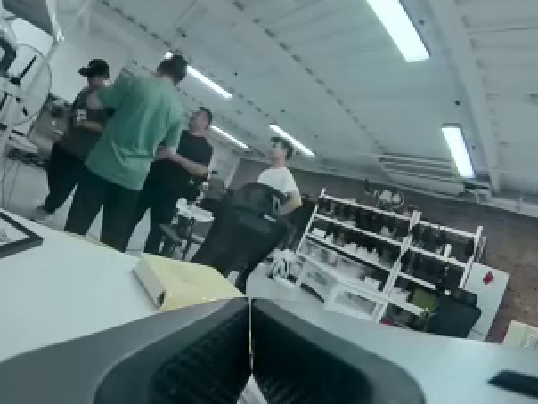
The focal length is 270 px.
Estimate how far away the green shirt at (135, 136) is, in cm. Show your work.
Actual span ≈ 65.7 cm
Edge pixels: (127, 187), (145, 76)
Span in the image = √((145 − 127)² + (187 − 76)²) = 112 px
Depth = focal length × actual span / span in the image = 270 × 65.7 / 112 = 158.4 cm
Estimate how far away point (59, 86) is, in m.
4.025
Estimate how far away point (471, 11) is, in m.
1.461
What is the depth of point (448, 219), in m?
3.645
